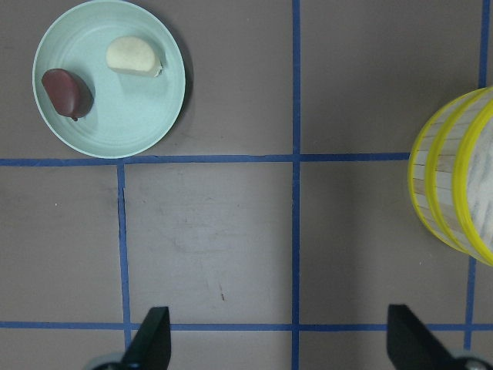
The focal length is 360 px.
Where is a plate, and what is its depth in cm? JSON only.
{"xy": [135, 108], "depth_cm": 48.0}
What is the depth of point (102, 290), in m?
0.51
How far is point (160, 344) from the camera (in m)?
0.13
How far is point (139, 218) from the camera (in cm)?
49.7
